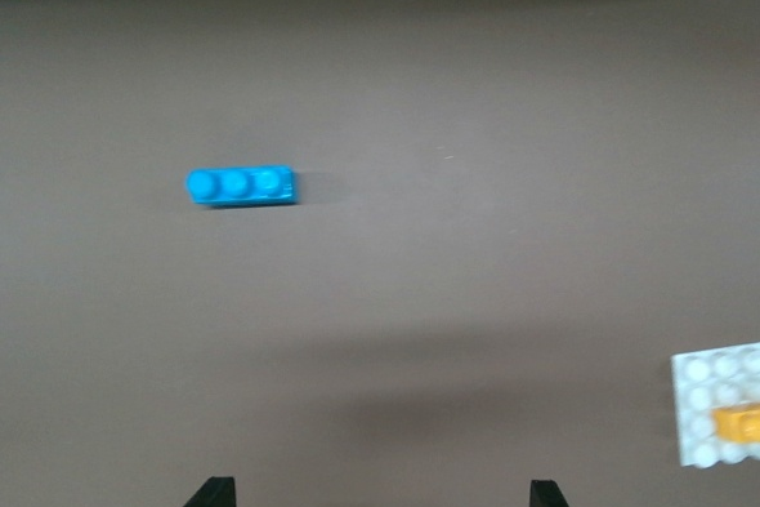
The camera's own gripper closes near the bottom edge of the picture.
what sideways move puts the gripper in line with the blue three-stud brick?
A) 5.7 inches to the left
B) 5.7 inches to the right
A) 5.7 inches to the left
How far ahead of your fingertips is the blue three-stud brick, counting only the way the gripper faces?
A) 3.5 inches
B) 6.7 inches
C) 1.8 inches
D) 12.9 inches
D) 12.9 inches
